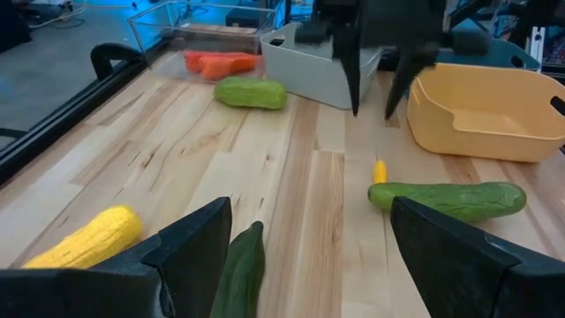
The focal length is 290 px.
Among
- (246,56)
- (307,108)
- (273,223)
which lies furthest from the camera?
(246,56)

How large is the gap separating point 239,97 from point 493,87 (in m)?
0.407

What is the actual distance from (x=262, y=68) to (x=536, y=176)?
0.480 metres

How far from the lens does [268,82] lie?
45.9 centimetres

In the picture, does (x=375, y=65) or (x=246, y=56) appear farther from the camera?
(x=246, y=56)

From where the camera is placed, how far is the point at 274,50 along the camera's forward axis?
47.5 centimetres

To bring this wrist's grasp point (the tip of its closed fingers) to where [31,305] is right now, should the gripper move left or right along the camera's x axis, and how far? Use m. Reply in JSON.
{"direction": "left", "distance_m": 0.043}

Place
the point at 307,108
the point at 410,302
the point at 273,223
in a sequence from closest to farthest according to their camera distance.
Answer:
the point at 410,302 < the point at 273,223 < the point at 307,108

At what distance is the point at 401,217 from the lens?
9.9cm

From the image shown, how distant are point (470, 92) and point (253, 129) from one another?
35.7cm

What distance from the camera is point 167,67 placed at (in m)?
0.572

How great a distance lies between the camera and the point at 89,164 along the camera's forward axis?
1.201 feet

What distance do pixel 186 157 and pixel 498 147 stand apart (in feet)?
1.362

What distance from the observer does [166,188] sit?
1.119 feet

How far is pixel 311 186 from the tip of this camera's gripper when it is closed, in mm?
243

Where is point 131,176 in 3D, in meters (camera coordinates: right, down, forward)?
(-0.192, 0.018, 0.354)

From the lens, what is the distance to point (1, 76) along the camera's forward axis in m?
2.274

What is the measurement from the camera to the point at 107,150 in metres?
0.388

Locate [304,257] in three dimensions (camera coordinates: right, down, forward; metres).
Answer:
(0.018, 0.094, 0.281)

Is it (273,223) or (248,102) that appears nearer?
(273,223)

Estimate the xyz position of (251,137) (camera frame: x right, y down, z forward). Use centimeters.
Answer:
(-5.0, -3.6, 42.1)

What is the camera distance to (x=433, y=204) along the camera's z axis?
11.57 inches

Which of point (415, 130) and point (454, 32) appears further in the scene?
point (415, 130)

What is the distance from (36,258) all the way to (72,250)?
0.095 feet

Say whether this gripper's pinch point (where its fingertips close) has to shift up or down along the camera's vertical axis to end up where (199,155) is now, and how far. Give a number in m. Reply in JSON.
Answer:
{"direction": "up", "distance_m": 0.027}

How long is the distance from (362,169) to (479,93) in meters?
0.260

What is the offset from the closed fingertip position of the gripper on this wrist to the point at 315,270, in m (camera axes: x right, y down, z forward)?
(0.019, 0.084, 0.161)
